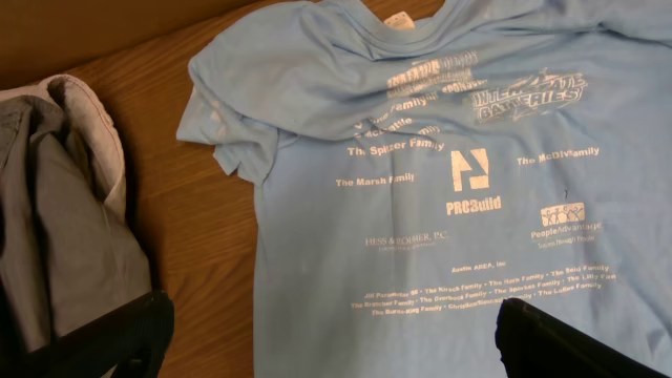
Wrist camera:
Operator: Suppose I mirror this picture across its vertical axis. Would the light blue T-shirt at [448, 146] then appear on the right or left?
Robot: left
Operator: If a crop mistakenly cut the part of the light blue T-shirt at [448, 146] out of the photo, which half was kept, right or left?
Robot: left
